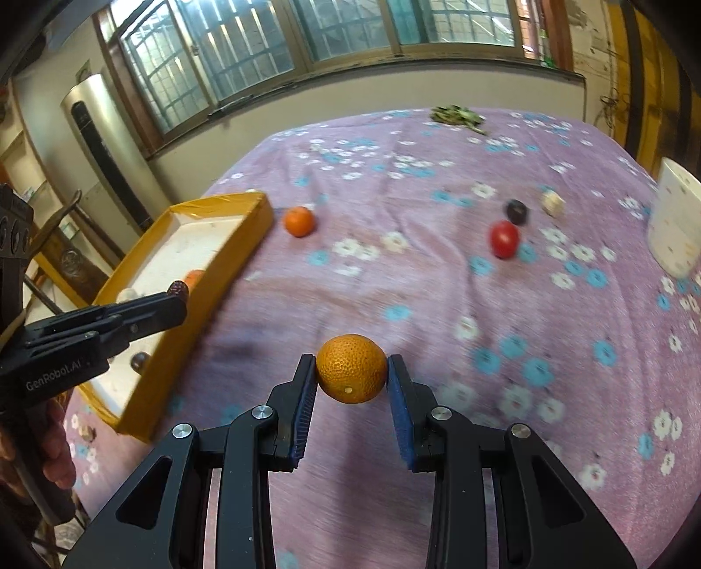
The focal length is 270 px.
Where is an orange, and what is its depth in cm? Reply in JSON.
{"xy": [351, 364], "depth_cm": 10.6}
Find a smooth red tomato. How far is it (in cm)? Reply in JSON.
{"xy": [504, 237], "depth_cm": 18.9}
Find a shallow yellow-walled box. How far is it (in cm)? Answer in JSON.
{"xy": [142, 408], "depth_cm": 16.6}
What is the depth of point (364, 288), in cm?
22.0
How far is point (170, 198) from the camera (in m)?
1.750
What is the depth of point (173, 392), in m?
0.200
